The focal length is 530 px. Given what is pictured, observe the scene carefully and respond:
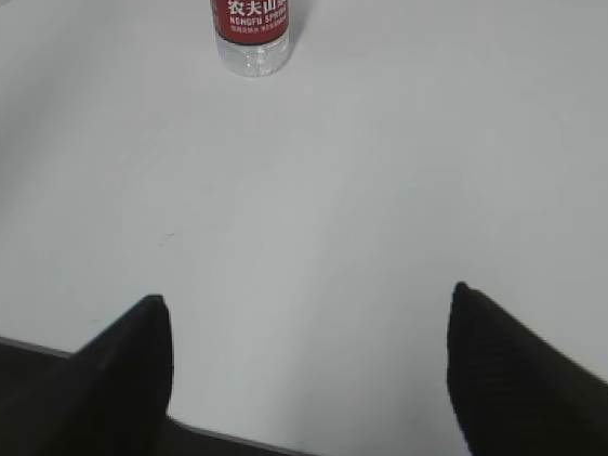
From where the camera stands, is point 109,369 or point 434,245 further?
point 434,245

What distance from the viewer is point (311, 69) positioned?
18.85 inches

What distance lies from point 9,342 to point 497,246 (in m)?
0.33

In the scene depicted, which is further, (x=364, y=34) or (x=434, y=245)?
(x=364, y=34)

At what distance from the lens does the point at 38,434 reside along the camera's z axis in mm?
71

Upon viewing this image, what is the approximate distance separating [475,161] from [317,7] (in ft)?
0.77

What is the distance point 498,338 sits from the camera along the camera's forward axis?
0.310 ft

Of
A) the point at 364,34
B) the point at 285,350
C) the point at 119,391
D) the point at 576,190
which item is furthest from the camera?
the point at 364,34

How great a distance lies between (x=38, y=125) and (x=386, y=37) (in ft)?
1.04

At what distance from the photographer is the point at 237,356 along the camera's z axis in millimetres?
332

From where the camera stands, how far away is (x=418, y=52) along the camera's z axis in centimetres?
49.2

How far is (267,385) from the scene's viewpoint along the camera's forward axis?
12.71 inches

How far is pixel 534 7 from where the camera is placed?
53.2cm

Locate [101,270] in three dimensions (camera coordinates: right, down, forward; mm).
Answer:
(-137, 28, 365)

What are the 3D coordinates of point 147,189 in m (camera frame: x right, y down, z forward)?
(-0.117, -0.029, 0.402)

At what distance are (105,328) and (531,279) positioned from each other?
283 mm

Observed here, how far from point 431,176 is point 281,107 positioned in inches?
5.49

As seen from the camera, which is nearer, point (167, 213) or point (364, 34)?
point (167, 213)

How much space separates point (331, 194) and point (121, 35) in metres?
0.27

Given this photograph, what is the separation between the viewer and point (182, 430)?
31.1cm

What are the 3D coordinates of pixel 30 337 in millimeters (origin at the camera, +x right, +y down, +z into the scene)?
(-169, 68, 338)

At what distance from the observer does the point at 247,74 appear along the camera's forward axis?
0.47 m

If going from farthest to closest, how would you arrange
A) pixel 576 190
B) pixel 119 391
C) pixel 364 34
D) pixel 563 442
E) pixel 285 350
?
pixel 364 34 → pixel 576 190 → pixel 285 350 → pixel 119 391 → pixel 563 442
